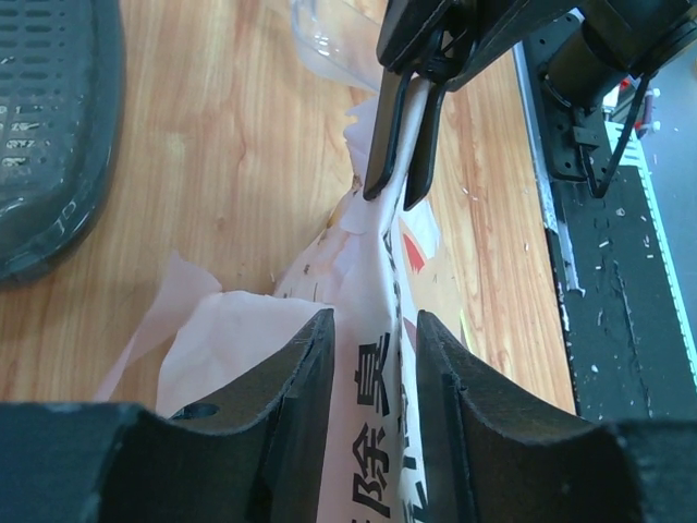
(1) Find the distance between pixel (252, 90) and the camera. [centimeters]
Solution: 37 cm
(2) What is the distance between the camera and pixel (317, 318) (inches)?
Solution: 5 in
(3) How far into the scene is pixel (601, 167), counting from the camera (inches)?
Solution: 17 in
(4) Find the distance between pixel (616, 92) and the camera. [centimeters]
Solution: 45 cm
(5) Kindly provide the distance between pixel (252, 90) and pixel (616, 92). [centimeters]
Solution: 36 cm
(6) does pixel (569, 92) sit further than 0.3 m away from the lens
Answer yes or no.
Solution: yes
